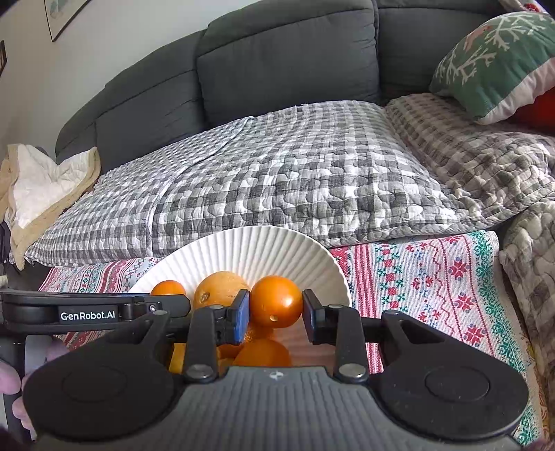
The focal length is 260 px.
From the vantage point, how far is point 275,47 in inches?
22.54

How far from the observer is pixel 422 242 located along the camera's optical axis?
181 mm

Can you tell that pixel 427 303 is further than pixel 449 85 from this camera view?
No

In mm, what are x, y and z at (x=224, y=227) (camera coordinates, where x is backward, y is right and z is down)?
(-287, -58, -9)

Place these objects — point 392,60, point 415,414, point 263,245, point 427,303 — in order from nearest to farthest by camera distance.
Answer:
1. point 415,414
2. point 427,303
3. point 263,245
4. point 392,60

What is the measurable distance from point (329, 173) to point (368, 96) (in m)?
0.470

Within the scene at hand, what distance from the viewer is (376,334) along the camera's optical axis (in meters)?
0.087

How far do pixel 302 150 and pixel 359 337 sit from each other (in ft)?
0.975

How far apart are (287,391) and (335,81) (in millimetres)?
693

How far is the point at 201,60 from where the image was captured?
692 mm

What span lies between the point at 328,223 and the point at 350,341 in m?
0.172

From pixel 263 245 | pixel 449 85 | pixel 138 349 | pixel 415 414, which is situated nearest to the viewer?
pixel 415 414

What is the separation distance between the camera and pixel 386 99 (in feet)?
1.869

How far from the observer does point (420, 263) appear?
172mm

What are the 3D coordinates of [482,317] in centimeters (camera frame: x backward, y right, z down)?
(-13.4, 14.8, 5.9)

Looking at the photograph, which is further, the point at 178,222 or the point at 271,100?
the point at 271,100

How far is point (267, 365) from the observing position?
12.0cm

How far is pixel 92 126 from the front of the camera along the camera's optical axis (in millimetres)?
907

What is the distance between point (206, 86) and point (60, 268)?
2.234ft

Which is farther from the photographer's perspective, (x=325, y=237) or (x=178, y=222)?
(x=178, y=222)

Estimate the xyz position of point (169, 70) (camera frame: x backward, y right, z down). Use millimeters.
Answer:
(-742, -385, -601)

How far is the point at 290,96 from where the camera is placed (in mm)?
623

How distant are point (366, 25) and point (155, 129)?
762 mm
